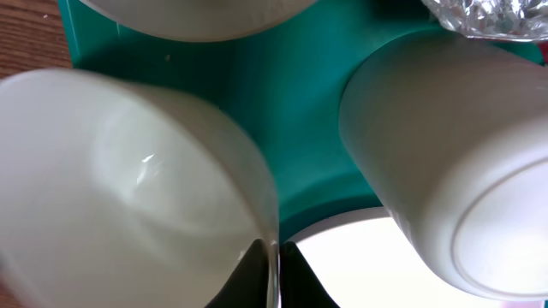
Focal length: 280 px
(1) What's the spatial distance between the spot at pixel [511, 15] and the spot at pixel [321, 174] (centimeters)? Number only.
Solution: 10.1
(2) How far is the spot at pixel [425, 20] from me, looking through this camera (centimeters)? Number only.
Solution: 11.7
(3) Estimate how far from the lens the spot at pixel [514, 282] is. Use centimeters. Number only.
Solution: 7.2
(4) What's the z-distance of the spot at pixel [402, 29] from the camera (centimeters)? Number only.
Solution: 12.0
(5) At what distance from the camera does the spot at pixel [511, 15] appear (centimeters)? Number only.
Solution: 7.8
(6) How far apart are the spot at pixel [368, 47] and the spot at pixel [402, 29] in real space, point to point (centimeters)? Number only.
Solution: 1.5
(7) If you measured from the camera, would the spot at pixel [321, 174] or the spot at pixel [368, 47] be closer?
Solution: spot at pixel [368, 47]
